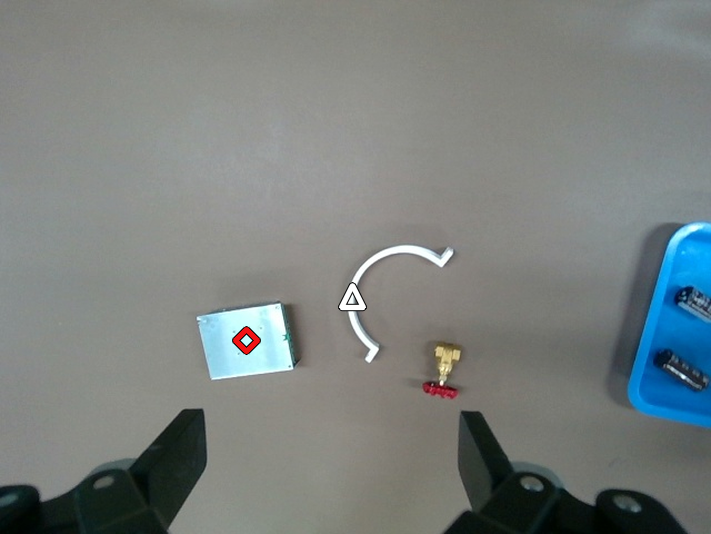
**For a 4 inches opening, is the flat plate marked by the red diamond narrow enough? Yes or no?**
no

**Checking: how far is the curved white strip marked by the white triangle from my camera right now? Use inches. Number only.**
24.4

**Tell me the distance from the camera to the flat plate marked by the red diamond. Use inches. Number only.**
24.6

